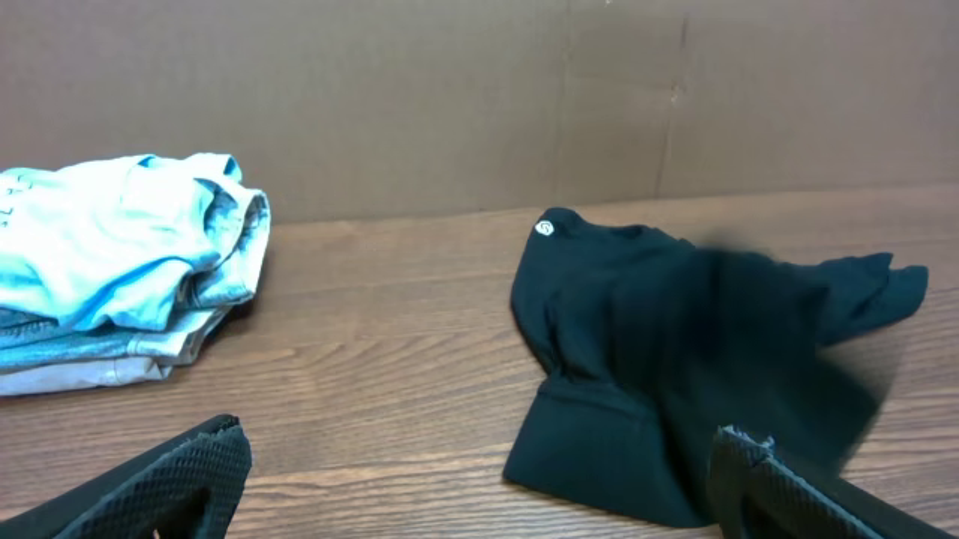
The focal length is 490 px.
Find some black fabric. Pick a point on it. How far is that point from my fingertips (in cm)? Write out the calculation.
Where the fingertips would meet: pixel (477, 442), depth ≈ 9.5 cm
Black fabric: pixel (724, 364), depth ≈ 34.1 cm
Ahead = object depth − fingertip depth = 34.1 − 9.5 = 24.6 cm
Right of the fingertips ≈ 17.2 cm
Down from the fingertips ≈ 3.3 cm
Distance = √(ahead² + right² + down²) = √(24.6² + 17.2² + 3.3²) = 30.2 cm
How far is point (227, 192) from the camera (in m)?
0.43
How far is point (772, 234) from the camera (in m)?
0.56
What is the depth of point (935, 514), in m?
0.26
